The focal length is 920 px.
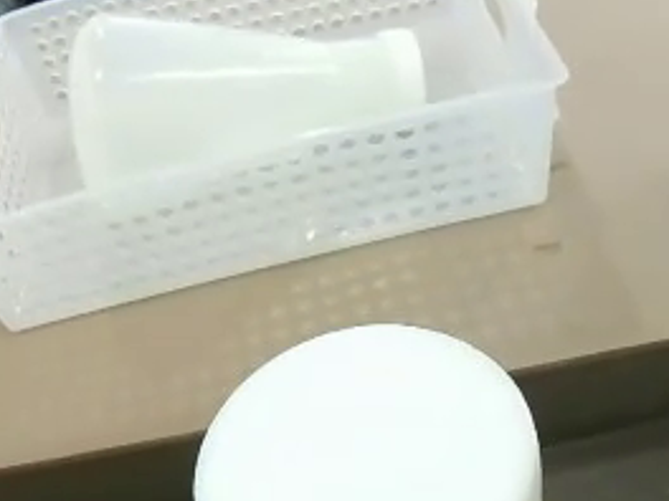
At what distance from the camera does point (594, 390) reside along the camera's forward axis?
317mm

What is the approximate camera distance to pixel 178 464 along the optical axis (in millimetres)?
329

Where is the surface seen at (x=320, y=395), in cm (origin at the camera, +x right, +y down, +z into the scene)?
(-0.2, 2.2, 14.1)

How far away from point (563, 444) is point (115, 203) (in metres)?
0.20

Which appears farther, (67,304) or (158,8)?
(158,8)

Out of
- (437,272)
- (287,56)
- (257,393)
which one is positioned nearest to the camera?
(257,393)

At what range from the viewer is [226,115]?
0.43m

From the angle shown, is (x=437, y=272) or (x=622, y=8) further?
(x=622, y=8)

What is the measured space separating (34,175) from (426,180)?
236 mm

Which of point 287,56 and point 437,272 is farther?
point 287,56

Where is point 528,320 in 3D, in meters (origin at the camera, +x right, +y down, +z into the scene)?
(0.080, 0.029, 0.375)

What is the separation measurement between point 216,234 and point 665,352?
0.648ft

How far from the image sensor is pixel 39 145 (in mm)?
533

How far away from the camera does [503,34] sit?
44.6 centimetres

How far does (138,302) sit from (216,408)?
8.3 centimetres

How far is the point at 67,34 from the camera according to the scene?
53.8cm

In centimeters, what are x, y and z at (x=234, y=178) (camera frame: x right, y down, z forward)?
(-4.2, -3.0, 38.2)

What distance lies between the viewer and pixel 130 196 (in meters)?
0.38

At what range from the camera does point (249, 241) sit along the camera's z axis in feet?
1.35

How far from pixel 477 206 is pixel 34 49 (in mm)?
295

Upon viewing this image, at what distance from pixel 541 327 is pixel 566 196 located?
0.08 meters

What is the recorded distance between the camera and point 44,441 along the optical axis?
14.91 inches

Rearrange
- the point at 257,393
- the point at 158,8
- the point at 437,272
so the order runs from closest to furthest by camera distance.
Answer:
the point at 257,393 → the point at 437,272 → the point at 158,8
